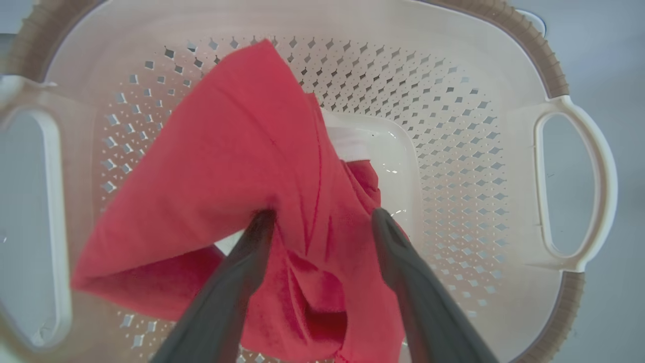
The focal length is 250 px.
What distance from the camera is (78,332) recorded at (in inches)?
5.18

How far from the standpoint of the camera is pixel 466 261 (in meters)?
0.181

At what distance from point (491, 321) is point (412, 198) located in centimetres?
11.4

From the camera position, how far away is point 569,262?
0.409 ft

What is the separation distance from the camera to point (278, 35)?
0.182 meters

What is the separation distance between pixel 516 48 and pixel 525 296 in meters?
0.145

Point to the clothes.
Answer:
(242, 150)

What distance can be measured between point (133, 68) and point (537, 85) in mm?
263

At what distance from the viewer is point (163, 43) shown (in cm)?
16.8

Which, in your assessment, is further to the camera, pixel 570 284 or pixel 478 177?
pixel 478 177

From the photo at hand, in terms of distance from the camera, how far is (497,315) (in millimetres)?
149

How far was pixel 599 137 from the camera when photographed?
112 millimetres

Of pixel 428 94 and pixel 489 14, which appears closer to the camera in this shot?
pixel 489 14

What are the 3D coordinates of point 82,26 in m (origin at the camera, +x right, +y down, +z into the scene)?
(-0.142, -0.100, 0.134)

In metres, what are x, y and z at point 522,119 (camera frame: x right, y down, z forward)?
(0.124, -0.048, 0.149)

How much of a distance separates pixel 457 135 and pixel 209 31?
20.2 cm

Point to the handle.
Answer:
(575,181)

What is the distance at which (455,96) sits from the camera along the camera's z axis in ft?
0.605
